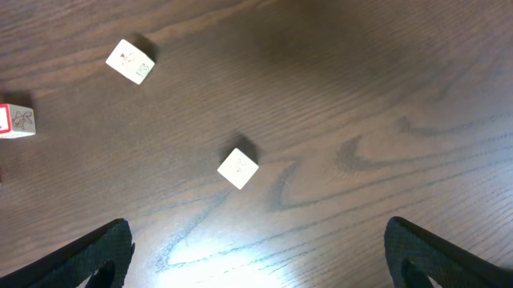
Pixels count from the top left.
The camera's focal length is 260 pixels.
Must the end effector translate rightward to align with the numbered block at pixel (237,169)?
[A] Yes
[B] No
B
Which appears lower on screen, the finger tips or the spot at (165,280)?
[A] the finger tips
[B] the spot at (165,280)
B
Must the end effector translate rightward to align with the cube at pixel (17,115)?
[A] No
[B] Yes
A
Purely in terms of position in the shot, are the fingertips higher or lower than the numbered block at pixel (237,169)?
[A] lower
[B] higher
A
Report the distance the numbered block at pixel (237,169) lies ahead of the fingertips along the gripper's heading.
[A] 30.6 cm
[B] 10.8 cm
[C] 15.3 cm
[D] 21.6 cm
C
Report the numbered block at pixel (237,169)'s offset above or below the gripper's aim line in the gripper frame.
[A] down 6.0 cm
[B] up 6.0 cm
A
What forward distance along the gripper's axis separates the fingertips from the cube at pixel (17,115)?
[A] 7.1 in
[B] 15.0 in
A
